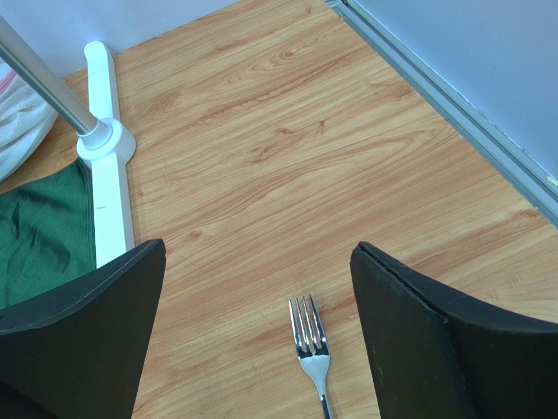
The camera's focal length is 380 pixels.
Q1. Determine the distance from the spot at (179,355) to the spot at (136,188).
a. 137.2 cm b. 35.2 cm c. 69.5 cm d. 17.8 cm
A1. d

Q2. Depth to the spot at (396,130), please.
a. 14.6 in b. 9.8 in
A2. a

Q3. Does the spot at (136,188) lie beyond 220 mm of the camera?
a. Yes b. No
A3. a

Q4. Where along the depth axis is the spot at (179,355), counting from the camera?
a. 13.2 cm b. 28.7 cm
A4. b

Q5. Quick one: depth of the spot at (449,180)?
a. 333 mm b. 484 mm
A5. a

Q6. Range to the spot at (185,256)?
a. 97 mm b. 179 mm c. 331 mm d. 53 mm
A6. c

